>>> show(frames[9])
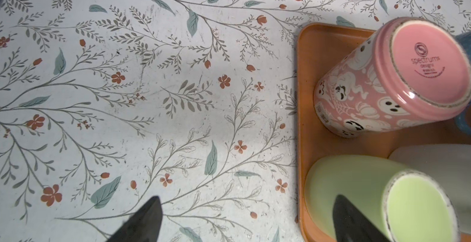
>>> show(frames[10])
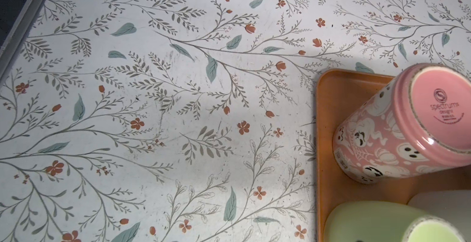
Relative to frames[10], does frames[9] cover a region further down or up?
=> down
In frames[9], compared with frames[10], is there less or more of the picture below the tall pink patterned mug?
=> more
